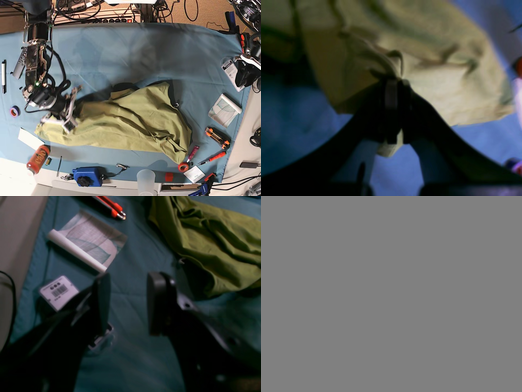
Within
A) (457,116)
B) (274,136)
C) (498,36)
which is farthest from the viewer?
(498,36)

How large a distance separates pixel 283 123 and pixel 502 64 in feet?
1.300

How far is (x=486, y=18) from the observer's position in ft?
0.943

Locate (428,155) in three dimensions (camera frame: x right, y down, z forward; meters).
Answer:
(0.017, 0.027, 0.069)

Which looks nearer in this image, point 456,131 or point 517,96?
point 456,131

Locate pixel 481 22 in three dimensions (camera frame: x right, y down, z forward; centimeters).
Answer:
(17.8, -14.8, 28.4)

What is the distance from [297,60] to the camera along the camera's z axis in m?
0.190

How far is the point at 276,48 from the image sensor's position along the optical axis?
166 mm

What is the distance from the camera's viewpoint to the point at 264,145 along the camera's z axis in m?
0.180

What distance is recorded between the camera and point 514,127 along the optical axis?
32.2 cm

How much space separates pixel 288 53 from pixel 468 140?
316 mm

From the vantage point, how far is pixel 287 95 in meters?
0.187

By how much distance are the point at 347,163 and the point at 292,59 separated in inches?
7.15

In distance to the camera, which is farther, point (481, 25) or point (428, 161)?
point (481, 25)

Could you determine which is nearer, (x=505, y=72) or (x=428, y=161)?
(x=428, y=161)

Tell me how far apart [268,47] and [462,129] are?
301 mm

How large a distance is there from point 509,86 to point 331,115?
352mm

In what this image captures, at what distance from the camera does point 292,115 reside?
18.9cm

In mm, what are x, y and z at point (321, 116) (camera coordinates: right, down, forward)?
(-92, 25, 199)

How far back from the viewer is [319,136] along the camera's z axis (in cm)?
19.9

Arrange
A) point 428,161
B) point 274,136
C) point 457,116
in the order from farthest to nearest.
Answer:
point 457,116 > point 274,136 > point 428,161

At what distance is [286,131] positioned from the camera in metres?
0.187
